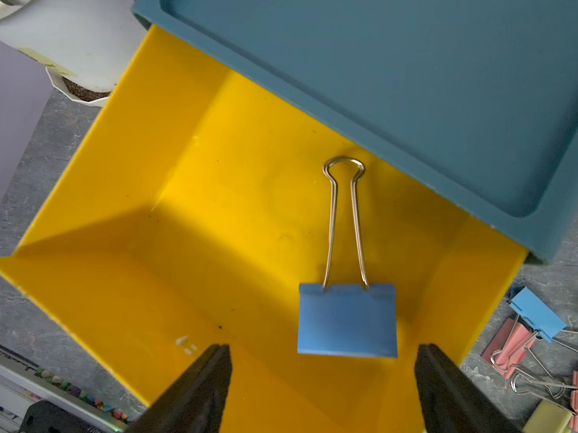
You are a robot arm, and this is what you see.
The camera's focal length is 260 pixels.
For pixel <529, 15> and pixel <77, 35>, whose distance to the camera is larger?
pixel <77, 35>
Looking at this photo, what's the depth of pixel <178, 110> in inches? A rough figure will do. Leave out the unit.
6
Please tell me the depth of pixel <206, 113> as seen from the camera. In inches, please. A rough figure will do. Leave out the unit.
7
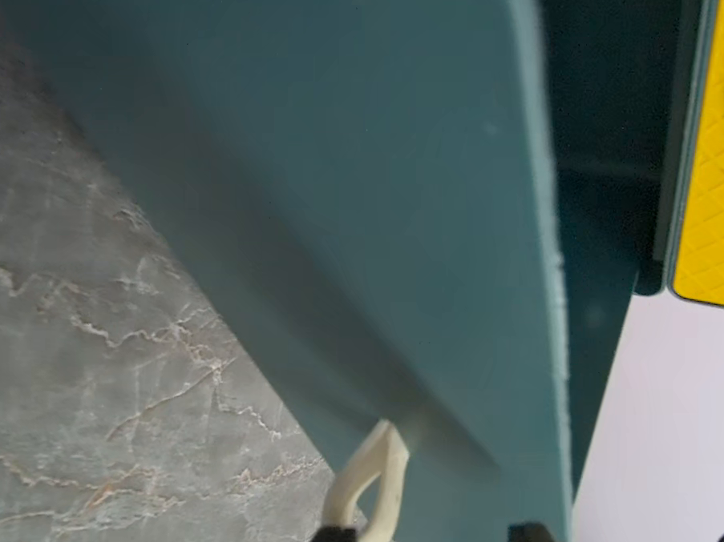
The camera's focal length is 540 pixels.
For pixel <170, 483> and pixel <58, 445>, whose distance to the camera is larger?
pixel <170, 483>
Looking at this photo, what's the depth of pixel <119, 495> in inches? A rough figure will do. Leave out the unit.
7
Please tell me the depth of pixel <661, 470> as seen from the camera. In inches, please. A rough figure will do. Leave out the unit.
28
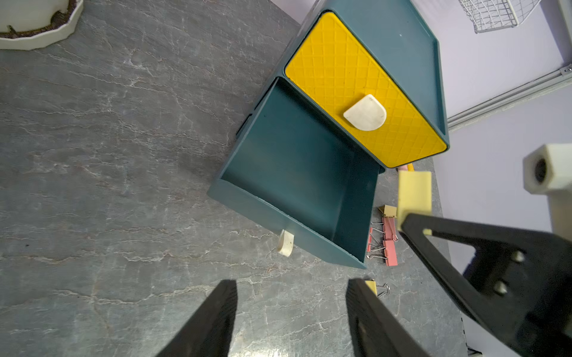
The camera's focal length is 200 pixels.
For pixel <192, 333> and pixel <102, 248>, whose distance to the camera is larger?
pixel <102, 248>
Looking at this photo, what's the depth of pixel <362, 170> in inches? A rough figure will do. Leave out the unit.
12
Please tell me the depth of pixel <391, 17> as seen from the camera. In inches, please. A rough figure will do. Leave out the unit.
9
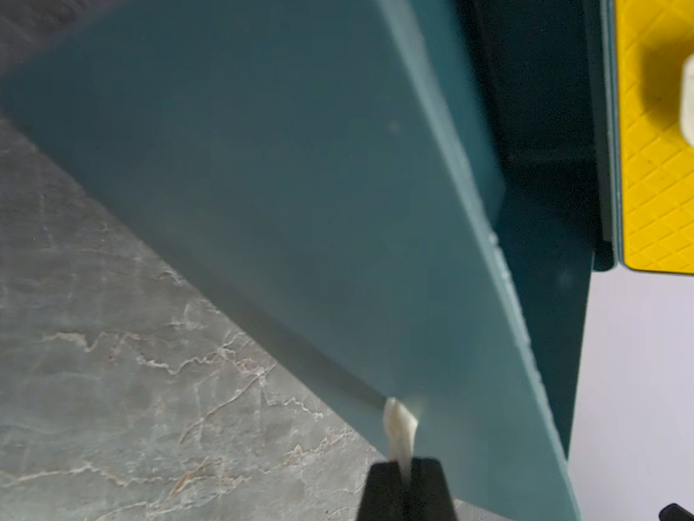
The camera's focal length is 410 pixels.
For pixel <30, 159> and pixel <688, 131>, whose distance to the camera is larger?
pixel <30, 159>
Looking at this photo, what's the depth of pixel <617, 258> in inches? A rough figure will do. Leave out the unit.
7
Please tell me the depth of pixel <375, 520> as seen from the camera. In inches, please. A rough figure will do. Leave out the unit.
3
